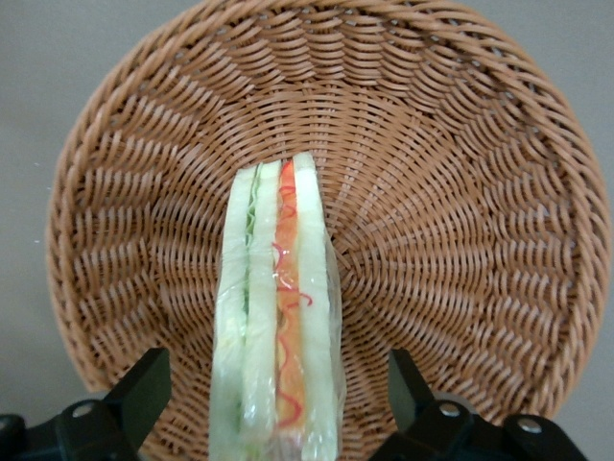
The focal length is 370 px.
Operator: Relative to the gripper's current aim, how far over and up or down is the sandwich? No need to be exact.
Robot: 0 mm to the left / 17 mm up
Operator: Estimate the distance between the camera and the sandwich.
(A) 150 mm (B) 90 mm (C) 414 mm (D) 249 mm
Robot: A
